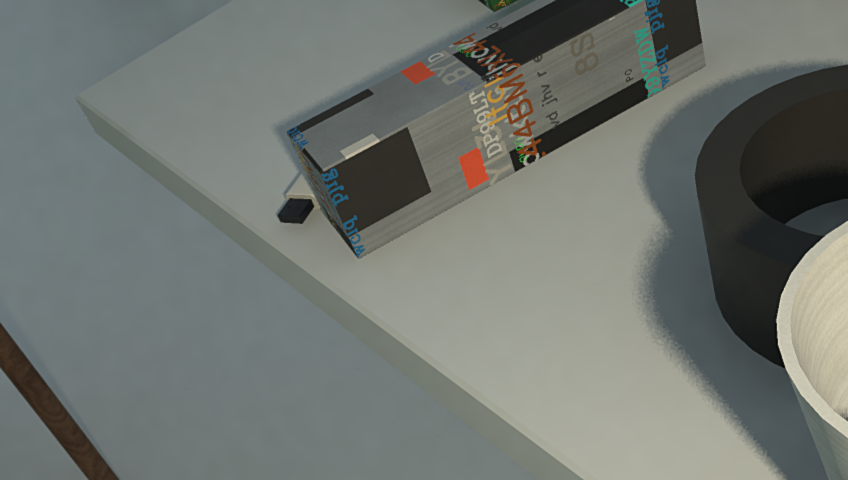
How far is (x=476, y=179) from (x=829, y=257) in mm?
209

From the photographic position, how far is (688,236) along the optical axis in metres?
0.404

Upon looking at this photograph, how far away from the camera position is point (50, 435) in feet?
4.863

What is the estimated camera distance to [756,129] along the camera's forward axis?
362 millimetres

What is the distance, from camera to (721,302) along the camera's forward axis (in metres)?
0.363

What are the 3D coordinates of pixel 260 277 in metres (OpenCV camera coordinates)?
(-0.242, 0.055, 1.611)

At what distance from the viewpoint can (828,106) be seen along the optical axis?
370mm

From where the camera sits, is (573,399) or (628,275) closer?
(573,399)

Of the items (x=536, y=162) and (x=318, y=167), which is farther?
(x=536, y=162)

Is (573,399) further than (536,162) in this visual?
No

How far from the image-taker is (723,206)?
339 mm

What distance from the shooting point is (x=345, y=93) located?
559mm

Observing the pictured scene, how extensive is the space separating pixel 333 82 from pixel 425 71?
0.125 meters

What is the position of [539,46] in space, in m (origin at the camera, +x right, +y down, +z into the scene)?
(0.047, -0.079, 0.445)

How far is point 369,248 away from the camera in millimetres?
450

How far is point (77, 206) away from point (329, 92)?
1.472m

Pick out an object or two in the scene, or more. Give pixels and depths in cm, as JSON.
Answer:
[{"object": "box", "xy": [488, 109], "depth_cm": 44.3}]

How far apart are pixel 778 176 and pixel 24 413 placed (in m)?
1.368
